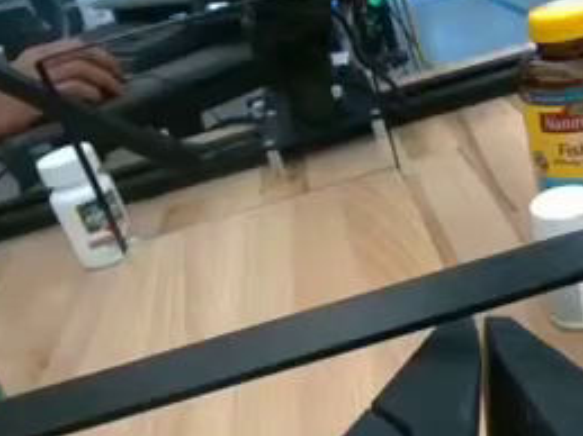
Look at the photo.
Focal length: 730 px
### I'd like to know which is nearer the camera: the surface at x=455, y=104 or the surface at x=491, y=1.
The surface at x=455, y=104

### I'd like to know which is nearer the camera: the surface at x=500, y=178 or the surface at x=334, y=171.
The surface at x=500, y=178

### I'd like to know which is nearer the camera: the surface at x=223, y=230 or the surface at x=437, y=389.
The surface at x=437, y=389

### What is the depth value of the surface at x=314, y=156?
Approximately 735 millimetres

### Please give distance of the surface at x=314, y=156 from the surface at x=491, y=1.
Approximately 4340 millimetres

